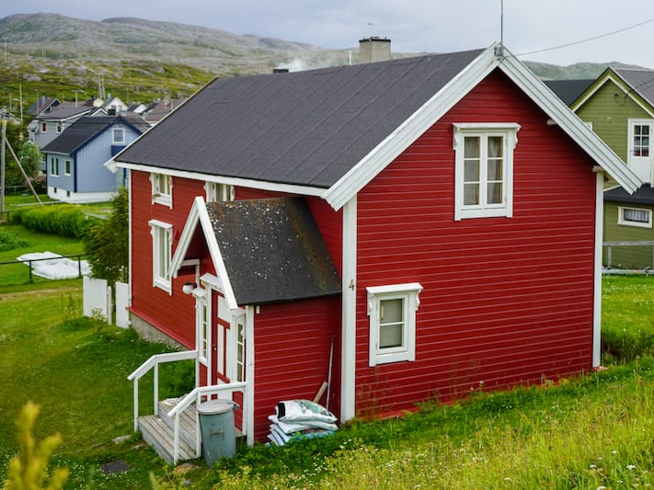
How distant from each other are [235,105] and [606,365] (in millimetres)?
11475

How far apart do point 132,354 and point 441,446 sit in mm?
12286

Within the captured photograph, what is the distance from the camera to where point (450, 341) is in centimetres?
1569

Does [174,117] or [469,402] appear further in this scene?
[174,117]

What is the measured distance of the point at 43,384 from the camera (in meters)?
20.5

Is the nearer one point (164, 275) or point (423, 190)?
point (423, 190)

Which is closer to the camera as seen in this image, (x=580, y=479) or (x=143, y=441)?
(x=580, y=479)

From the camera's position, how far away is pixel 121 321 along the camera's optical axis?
84.8 ft

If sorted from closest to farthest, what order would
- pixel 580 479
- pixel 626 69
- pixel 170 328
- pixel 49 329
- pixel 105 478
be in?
pixel 580 479, pixel 105 478, pixel 170 328, pixel 49 329, pixel 626 69

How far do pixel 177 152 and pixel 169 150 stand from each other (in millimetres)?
676

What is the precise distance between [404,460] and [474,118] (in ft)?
23.3

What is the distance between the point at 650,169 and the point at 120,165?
64.2ft

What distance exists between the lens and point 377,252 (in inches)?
585

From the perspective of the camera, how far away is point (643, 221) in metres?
32.1

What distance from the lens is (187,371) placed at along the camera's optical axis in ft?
58.8

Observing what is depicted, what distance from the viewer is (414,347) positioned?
1525 cm

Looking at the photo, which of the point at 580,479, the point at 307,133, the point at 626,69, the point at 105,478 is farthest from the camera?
the point at 626,69

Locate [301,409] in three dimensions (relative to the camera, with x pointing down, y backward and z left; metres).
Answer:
(2.65, -14.01, 0.41)

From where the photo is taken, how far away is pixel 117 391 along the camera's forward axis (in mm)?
19162

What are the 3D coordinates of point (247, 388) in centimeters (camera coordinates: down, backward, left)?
(233, -1412, 128)

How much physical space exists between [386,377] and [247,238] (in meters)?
3.39

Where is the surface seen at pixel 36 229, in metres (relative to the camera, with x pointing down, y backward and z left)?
(-0.89, -49.94, 16.61)

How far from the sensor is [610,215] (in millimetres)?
33319
